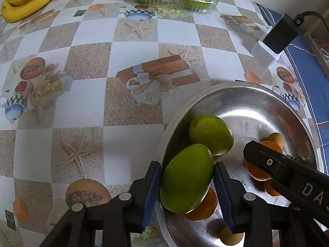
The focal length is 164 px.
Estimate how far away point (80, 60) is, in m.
0.178
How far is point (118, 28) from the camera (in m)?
0.210
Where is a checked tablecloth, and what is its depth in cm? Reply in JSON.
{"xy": [81, 105], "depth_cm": 16.2}
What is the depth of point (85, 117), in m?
0.160
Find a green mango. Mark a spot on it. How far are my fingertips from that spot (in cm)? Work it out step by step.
Where the fingertips would meet: at (184, 165), depth: about 13.1 cm
Green mango: at (186, 178), depth: about 11.0 cm
Ahead = object depth - fingertip depth = 11.0 - 13.1 = -2.1 cm
Right of the fingertips: about 0.1 cm
Down from the fingertips: about 0.5 cm
Total distance = sqrt(ahead^2 + right^2 + down^2) = sqrt((-2.1)^2 + 0.1^2 + 0.5^2) = 2.2 cm
